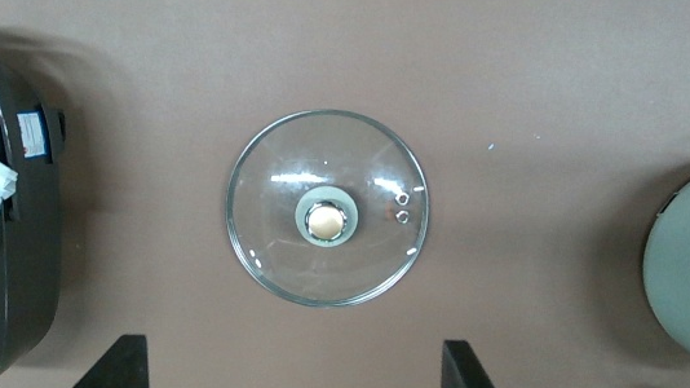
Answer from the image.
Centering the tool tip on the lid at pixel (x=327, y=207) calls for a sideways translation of 0.010 m to the right.
